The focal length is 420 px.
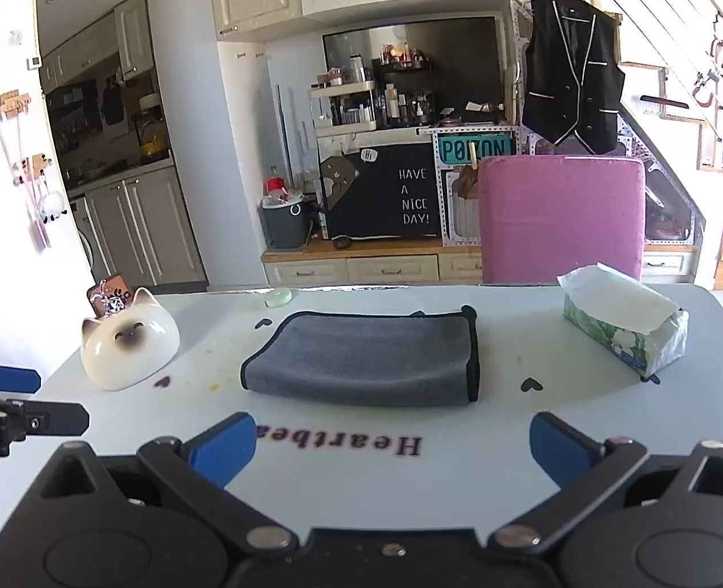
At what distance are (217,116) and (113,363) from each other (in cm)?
180.1

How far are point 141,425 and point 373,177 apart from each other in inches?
69.98

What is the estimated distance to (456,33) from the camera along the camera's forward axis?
1.933 meters

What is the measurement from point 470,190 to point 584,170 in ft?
1.803

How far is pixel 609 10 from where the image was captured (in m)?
1.306

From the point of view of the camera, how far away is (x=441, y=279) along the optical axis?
2.159m

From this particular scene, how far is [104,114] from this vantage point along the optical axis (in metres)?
2.609

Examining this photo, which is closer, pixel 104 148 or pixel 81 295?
pixel 81 295

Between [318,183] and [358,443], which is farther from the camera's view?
[318,183]

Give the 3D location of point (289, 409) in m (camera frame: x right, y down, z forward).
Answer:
(-0.088, 0.139, 0.497)

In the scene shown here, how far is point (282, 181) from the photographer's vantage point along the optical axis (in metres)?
2.352

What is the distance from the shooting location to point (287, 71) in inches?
88.73

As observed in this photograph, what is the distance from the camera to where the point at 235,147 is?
2064mm

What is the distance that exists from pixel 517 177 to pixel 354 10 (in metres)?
1.106

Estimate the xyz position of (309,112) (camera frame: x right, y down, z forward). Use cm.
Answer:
(-32.6, -108.4, 236.0)

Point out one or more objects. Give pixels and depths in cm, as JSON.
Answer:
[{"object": "towel", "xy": [365, 357], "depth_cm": 55.0}]

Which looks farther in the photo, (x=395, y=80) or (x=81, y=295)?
(x=395, y=80)

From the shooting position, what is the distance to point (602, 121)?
4.963ft
